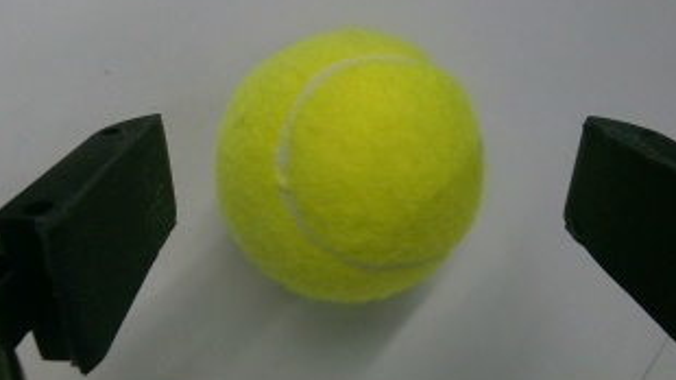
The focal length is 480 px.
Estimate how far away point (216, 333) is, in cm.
13.1
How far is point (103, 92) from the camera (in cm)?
15.4
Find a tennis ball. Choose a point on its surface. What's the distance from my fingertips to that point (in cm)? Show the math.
Where the fingertips would meet: at (360, 160), depth ≈ 10.8 cm
Tennis ball: at (352, 167), depth ≈ 9.1 cm
Ahead = object depth - fingertip depth = 9.1 - 10.8 = -1.7 cm
Right of the fingertips ≈ -0.2 cm
Down from the fingertips ≈ 0.2 cm
Straight-line distance = √(ahead² + right² + down²) = √((-1.7)² + (-0.2)² + 0.2²) = 1.7 cm
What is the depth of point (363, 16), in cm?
18.4
